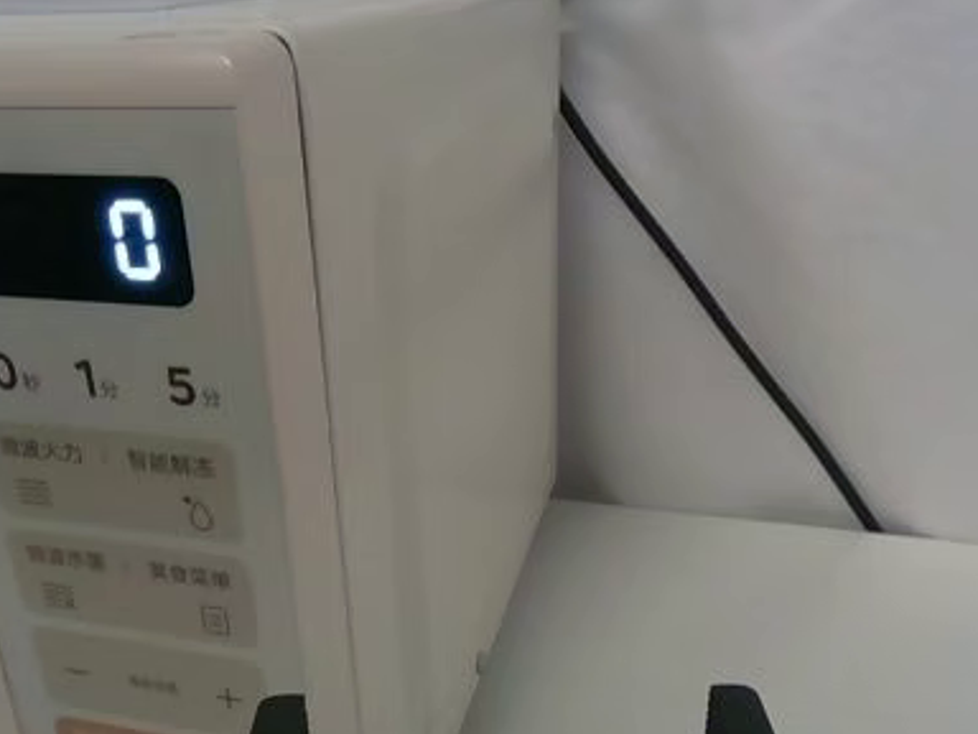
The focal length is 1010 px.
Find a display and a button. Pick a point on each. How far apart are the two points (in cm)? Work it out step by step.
Display: pixel (21, 235), depth ≈ 18.7 cm
Button: pixel (192, 689), depth ≈ 22.5 cm
Gap in the image plane ≈ 9.8 cm
Depth gap = 22.5 - 18.7 = 3.8 cm
Total distance = √(gap in the image plane² + depth gap²) = √(9.8² + 3.8²) = 10.5 cm
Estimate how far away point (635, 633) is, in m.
0.423
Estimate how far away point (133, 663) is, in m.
0.227
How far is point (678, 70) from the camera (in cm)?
41.9
